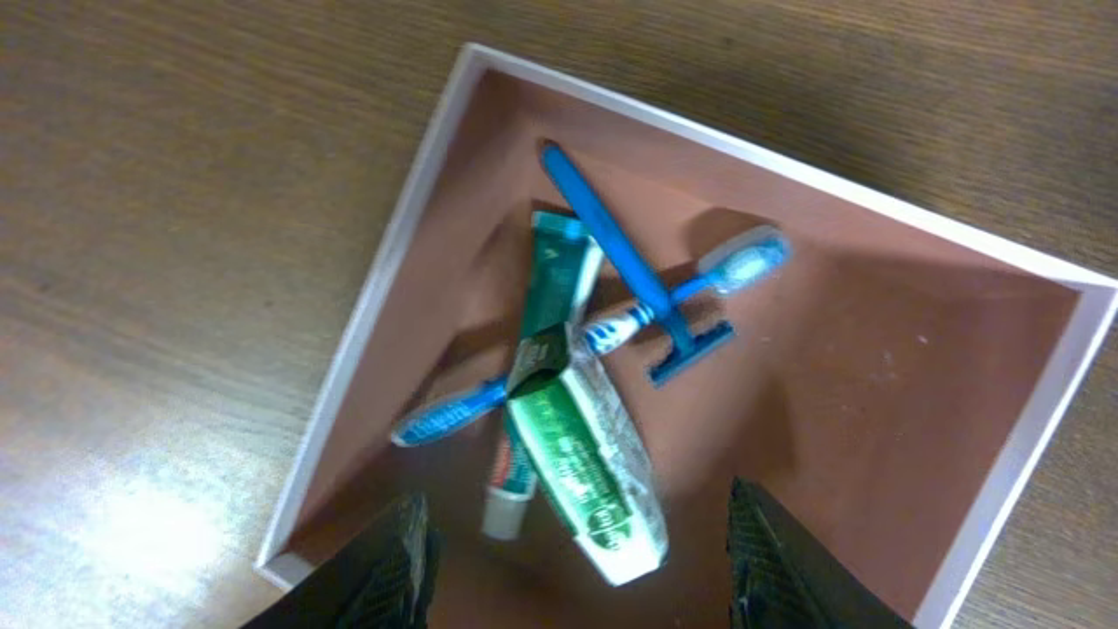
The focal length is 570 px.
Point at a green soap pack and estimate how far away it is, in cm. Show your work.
Location: (568, 416)
Edges: (531, 337), (645, 571)
Apparent size = sqrt((645 - 531)**2 + (571 - 337)**2) = 260 px
True size ~ 9.4 cm
Depth = focal length * true size / apparent size = 570 * 9.4 / 260 = 20.6 cm
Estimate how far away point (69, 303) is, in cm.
33.0
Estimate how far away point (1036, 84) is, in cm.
22.6
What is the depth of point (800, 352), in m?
0.242
